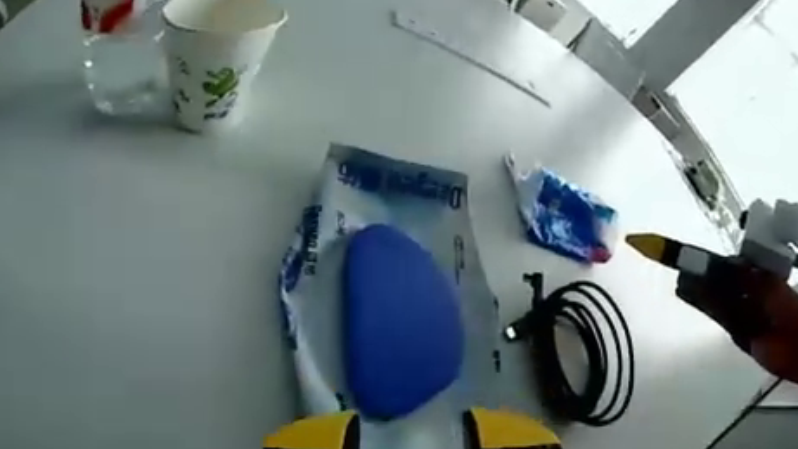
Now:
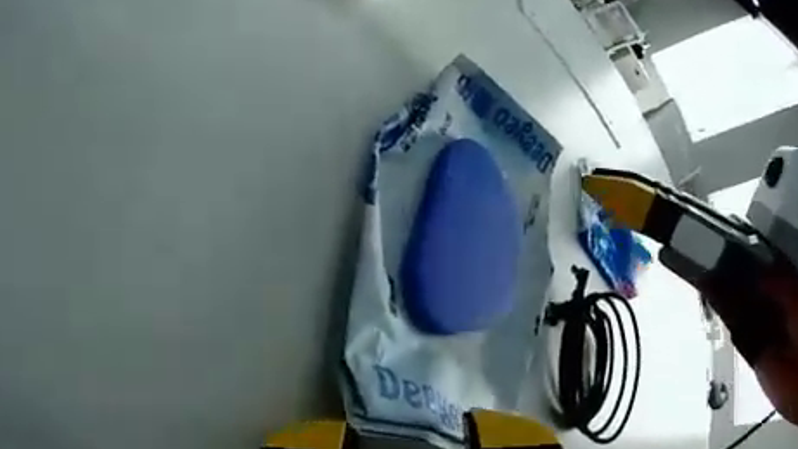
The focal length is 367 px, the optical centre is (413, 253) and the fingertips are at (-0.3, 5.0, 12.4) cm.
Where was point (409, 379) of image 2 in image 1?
out of view
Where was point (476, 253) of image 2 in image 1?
[411, 331]
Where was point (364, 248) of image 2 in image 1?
[304, 389]
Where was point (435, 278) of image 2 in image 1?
[381, 375]
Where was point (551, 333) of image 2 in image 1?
[520, 350]
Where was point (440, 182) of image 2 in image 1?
[355, 285]
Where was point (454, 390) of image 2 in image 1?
out of view
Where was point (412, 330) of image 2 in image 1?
[373, 425]
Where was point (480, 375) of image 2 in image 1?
[452, 429]
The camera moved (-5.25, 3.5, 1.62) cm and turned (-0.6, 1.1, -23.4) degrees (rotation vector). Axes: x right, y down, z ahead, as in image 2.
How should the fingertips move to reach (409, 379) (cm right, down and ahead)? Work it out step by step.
In image 1: out of view, so can't triangulate
Depth by eye ~ 12.3 cm
Right of the camera ~ -0.1 cm
Down from the camera ~ 4.4 cm
Offset = (right, down, depth) - fingertips = (-0.1, 4.4, 12.3) - (-0.3, 5.0, 12.4) = (0.2, -0.6, -0.1) cm
If I closed now, would that point be between the fingertips? yes
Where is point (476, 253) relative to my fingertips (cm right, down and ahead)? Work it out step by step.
In image 1: (411, 331)
Lens distortion: small
Without the rotation = (411, 331) rotated by (0.6, -1.1, 23.4) degrees = (374, 319)
Parallax in x = 374 - 476 = -102 px
Pixels from centre = 374 - 413 = -39 px
Depth = (focal length * move right - pixels from centre * move ahead) / parallax = (367 * (-5.25) - (-39) * 1.62) / (-102) = (-1926.75 - (-63.18)) / (-102) = -1863.57 / (-102) = 18.3 cm
Right of the camera = (x - centre x) * depth / focal length = (476 - 413) * 18.3 / 367 = 3.1 cm
Down from the camera = (y - centre y) * depth / focal length = (253 - 253) * 18.3 / 367 = 0.0 cm
Offset = (right, down, depth) - fingertips = (3.1, 0.0, 18.3) - (-0.3, 5.0, 12.4) = (3.4, -5.0, 5.9) cm
If I closed now, would that point be between the fingertips? no
